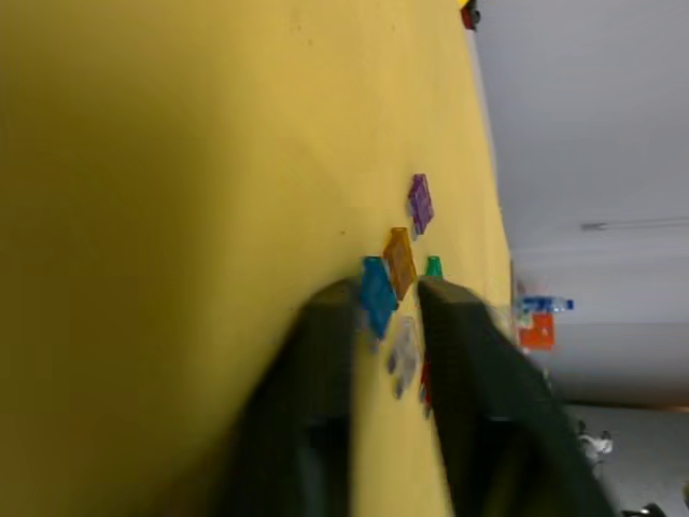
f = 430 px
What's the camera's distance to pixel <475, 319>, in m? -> about 0.076 m
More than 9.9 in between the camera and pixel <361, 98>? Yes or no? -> no
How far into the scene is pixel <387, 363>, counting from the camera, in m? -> about 0.123 m
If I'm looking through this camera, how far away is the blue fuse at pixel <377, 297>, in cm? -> about 10.8 cm
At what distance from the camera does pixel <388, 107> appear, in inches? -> about 5.5 in
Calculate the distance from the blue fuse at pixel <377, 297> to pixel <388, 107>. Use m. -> about 0.069 m
